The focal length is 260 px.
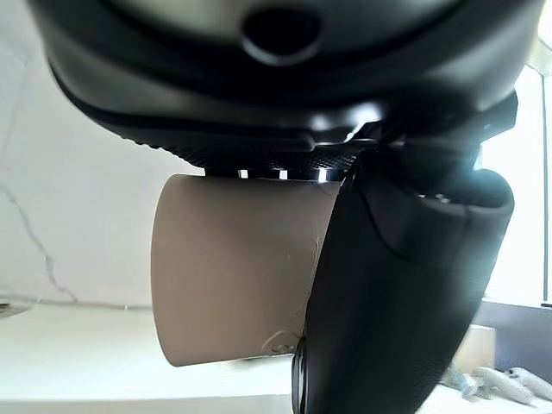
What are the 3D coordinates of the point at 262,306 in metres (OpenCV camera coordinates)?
(-0.010, 0.033, 0.097)

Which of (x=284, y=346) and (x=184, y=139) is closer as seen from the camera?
(x=184, y=139)

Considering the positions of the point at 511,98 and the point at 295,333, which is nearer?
the point at 511,98

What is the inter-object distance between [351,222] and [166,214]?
0.064m

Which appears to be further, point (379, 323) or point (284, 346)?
point (284, 346)

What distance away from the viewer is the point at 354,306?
7.1 cm

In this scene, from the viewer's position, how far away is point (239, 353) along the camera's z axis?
0.313 ft

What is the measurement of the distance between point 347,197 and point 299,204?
0.031 meters

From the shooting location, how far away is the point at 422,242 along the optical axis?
6.1 centimetres

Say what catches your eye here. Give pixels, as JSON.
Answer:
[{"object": "cup", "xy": [234, 268]}]

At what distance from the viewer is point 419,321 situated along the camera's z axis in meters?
0.067

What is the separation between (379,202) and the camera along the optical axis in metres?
0.064

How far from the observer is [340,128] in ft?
0.204

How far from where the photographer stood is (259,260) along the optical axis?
9.7 cm

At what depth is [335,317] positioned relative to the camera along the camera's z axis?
0.252 ft

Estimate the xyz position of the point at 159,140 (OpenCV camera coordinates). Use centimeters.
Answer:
(-3.2, -1.9, 6.6)

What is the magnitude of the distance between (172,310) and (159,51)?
7.9cm

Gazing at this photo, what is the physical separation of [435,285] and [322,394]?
0.047m
